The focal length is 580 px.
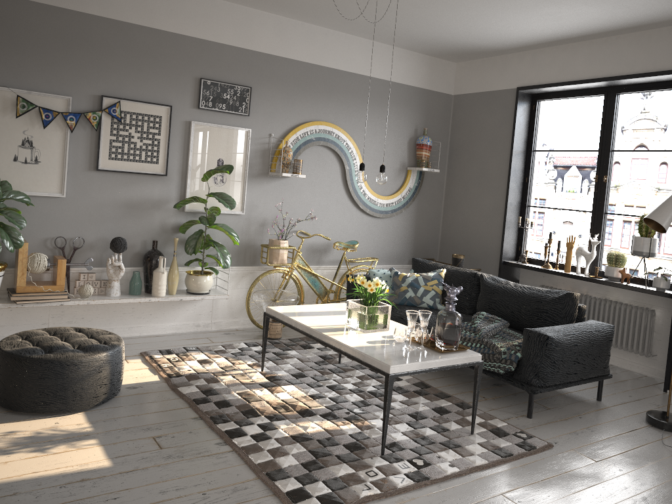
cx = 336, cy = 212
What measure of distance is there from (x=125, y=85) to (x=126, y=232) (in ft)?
4.01

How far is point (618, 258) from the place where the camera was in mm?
5200

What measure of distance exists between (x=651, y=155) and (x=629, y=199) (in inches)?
116

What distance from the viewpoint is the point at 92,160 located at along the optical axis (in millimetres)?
4700

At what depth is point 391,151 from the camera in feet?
21.1

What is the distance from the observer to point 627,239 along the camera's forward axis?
36649mm

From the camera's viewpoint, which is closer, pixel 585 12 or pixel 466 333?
pixel 466 333

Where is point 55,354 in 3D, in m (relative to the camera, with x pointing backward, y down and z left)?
(-3.31, 0.81, 1.60)

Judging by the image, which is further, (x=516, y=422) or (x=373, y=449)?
(x=516, y=422)

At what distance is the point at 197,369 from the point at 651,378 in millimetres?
3864

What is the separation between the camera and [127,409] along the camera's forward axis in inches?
136

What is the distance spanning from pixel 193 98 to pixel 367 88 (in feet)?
6.34

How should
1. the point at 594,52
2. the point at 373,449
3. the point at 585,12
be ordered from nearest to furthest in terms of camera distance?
the point at 373,449 → the point at 585,12 → the point at 594,52

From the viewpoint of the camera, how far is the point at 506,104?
622 centimetres

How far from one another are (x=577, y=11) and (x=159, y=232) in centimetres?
394

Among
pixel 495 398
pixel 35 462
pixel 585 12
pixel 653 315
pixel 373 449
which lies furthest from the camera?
pixel 653 315

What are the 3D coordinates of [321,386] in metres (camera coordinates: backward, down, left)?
(-4.09, 1.23, 0.10)

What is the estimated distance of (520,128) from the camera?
20.0 feet

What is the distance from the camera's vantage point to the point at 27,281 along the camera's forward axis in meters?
4.51

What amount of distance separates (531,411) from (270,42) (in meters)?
3.86

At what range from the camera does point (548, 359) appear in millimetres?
3839

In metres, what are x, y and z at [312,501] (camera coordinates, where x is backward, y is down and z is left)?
(-2.64, 1.31, 0.11)

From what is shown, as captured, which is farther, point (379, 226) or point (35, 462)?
point (379, 226)
